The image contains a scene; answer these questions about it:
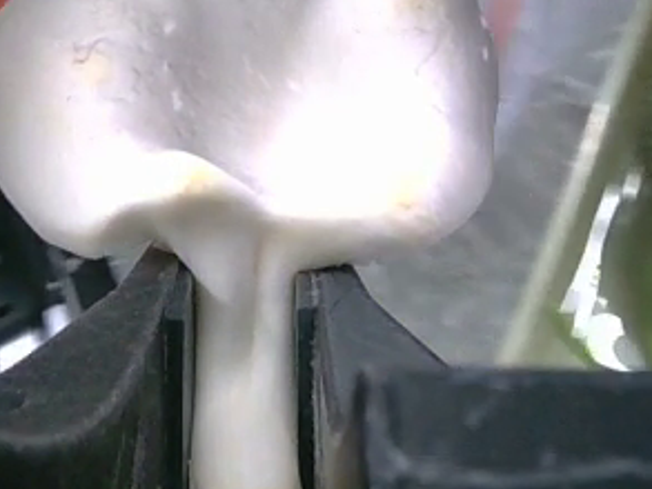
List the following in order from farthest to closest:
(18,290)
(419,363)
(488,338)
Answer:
(18,290), (488,338), (419,363)

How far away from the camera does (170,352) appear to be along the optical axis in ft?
0.292

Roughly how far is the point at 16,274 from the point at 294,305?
0.363 meters

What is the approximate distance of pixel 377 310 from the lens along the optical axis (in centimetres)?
10.2

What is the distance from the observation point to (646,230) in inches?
16.05

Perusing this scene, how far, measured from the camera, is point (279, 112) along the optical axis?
133 millimetres

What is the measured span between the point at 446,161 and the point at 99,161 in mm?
52

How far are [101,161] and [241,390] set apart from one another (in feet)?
0.121

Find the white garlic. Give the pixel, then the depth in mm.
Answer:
(239, 52), 135 mm

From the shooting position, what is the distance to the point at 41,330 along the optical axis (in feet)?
1.445

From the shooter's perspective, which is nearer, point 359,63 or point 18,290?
point 359,63

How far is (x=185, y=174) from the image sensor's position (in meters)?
0.115

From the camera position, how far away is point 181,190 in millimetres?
114

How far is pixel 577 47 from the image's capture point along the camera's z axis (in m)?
0.452

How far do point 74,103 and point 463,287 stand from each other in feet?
1.023

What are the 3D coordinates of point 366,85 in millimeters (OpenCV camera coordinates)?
(6, -25, 135)

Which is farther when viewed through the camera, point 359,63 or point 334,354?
point 359,63

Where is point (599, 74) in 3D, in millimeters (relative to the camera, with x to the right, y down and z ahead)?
(140, -87, 445)
